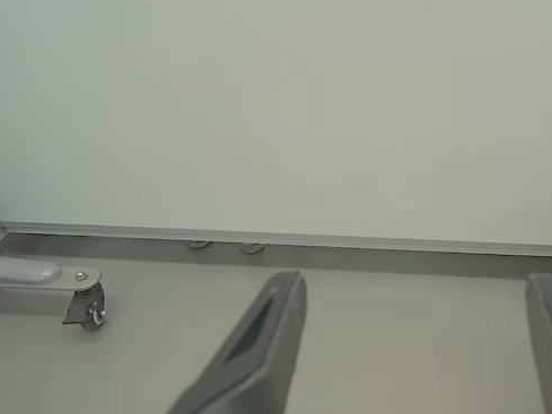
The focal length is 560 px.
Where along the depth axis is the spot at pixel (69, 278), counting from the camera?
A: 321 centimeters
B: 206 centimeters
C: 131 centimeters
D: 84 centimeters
D
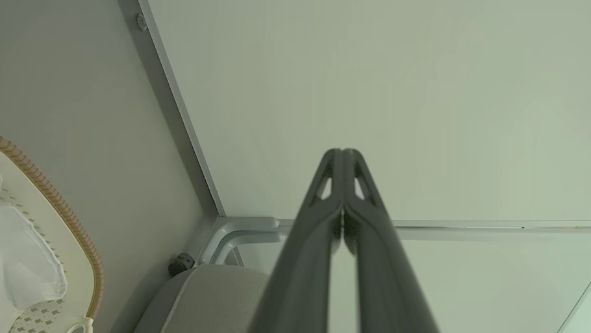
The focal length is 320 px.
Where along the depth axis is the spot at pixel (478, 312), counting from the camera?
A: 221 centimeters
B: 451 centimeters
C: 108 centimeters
C
